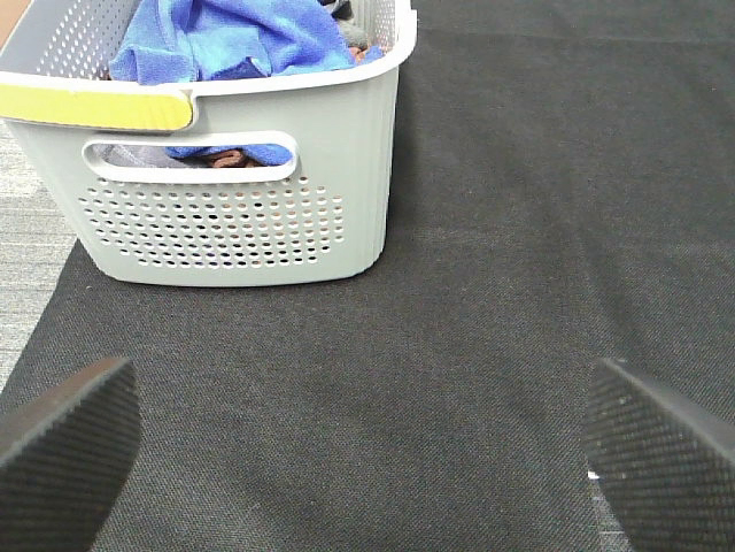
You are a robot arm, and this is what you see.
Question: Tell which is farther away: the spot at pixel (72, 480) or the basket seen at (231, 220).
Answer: The basket seen at (231, 220).

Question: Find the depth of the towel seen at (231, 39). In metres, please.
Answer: 0.537 meters.

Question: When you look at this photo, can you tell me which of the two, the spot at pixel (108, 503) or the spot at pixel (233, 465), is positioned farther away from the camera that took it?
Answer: The spot at pixel (233, 465).

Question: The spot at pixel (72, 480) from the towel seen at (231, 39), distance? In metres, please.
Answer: 0.507 meters.

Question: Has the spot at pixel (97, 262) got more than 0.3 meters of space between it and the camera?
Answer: Yes.

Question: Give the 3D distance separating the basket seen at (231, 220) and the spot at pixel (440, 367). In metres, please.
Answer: 0.175 meters.

